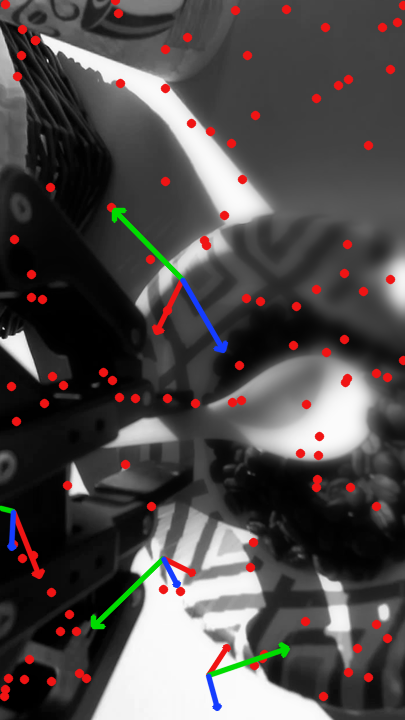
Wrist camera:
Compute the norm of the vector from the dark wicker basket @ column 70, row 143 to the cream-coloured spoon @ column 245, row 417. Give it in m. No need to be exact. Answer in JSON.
{"answer_m": 0.16}

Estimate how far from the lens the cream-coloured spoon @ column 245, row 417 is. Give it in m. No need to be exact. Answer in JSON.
{"answer_m": 0.15}

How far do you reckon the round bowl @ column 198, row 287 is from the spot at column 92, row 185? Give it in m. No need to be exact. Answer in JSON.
{"answer_m": 0.12}

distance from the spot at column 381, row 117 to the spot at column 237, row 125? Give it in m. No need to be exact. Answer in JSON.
{"answer_m": 0.06}

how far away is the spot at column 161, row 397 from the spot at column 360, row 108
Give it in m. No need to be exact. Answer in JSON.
{"answer_m": 0.12}

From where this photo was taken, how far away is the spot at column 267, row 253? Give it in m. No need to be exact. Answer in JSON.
{"answer_m": 0.13}

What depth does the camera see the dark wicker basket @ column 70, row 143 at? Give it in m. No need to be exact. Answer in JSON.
{"answer_m": 0.21}

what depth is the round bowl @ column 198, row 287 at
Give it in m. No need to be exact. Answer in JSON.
{"answer_m": 0.15}

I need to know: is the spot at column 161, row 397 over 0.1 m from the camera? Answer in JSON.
{"answer": true}

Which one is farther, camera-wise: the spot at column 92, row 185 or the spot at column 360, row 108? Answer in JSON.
{"answer": "spot at column 92, row 185"}

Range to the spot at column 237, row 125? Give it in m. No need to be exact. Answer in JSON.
{"answer_m": 0.18}

